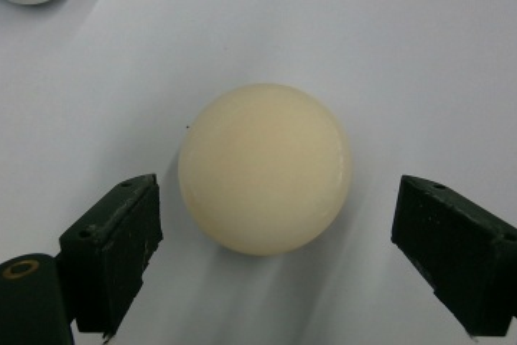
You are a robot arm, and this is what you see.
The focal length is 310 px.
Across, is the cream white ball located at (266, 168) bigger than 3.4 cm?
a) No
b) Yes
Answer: b
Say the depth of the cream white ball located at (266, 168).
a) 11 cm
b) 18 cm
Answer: a
